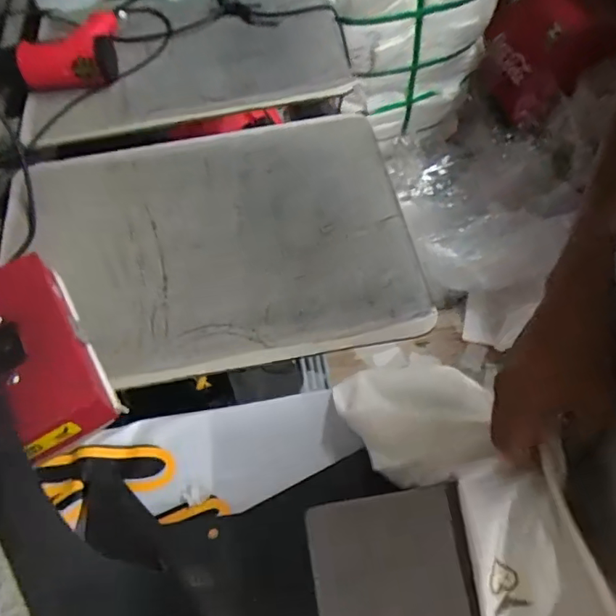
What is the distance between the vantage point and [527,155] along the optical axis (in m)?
1.621

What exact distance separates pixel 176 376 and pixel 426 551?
0.340 meters

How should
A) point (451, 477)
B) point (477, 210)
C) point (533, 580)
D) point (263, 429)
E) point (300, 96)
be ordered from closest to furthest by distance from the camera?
point (533, 580), point (451, 477), point (263, 429), point (300, 96), point (477, 210)

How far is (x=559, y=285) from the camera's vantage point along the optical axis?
39.6 cm

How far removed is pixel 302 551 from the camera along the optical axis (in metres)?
0.474

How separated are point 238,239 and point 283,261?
0.082 meters

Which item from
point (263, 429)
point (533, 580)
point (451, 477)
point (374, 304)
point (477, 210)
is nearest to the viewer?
point (533, 580)

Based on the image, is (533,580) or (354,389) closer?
(533,580)

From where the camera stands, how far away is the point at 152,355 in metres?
0.599

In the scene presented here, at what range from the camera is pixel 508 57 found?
1848mm

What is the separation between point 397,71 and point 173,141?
995mm

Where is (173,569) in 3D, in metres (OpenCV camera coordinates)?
(-0.123, 0.238, 0.460)

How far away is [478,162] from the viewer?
1.721m

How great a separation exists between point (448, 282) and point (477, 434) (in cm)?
99.3

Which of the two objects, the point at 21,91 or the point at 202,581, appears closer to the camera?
the point at 202,581

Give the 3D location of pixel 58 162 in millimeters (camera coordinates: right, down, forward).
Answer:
(-382, -223, 781)

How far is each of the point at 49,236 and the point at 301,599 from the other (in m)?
0.552

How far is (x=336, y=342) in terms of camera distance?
0.611m

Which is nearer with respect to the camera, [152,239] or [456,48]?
[152,239]

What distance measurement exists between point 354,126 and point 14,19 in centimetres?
66.9

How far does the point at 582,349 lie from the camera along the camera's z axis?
0.368 meters

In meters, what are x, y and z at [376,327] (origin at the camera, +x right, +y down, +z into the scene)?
(0.082, 0.024, 0.619)

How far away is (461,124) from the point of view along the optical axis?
1936 millimetres
